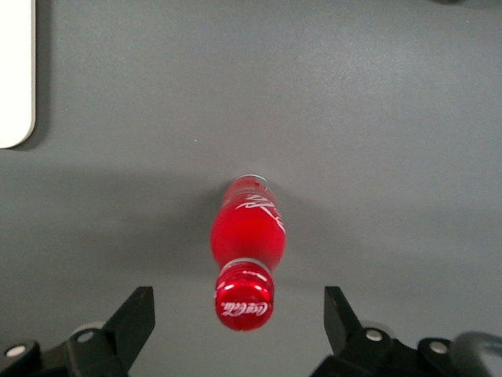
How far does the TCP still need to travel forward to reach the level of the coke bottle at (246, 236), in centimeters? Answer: Around 2.0 cm to go.
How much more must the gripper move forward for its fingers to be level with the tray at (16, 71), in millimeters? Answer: 141 mm along the approach axis.
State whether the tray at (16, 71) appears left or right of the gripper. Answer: Left, I think.
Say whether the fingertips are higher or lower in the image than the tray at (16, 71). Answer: In the image, the fingertips appear lower than the tray at (16, 71).
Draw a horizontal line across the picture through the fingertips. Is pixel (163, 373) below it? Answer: Yes.
